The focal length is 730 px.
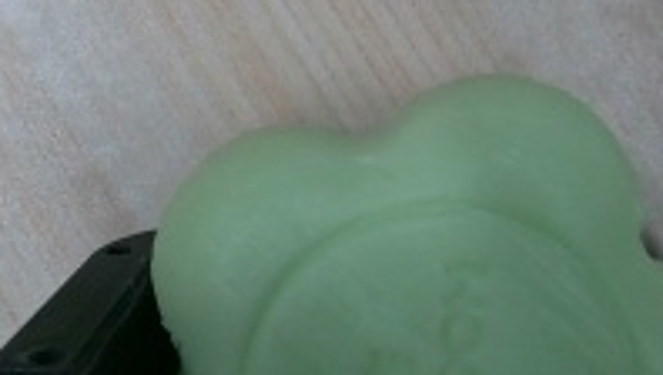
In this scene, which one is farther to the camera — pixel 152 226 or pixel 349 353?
pixel 152 226

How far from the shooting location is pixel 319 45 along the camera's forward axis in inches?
3.99

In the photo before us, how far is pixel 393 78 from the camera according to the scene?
0.333 feet

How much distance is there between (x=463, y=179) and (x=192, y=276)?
2.7cm

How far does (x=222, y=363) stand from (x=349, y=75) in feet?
0.158

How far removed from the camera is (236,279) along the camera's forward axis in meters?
0.067

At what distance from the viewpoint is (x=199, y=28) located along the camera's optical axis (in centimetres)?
10.2

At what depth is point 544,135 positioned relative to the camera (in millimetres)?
69

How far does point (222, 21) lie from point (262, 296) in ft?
0.160

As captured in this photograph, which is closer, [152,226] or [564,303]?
[564,303]

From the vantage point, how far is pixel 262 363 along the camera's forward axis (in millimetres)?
65

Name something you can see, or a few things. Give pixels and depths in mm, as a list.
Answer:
- green flower-shaped soap (430,373): 63 mm

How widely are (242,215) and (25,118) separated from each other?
0.166 feet

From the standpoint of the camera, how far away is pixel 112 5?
102 mm

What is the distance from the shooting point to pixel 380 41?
0.101 metres

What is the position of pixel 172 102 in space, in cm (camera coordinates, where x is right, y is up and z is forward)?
(-2.2, 1.2, 10.2)

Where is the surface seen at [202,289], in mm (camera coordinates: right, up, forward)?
(-12, -10, 68)

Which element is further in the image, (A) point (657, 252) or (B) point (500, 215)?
(A) point (657, 252)
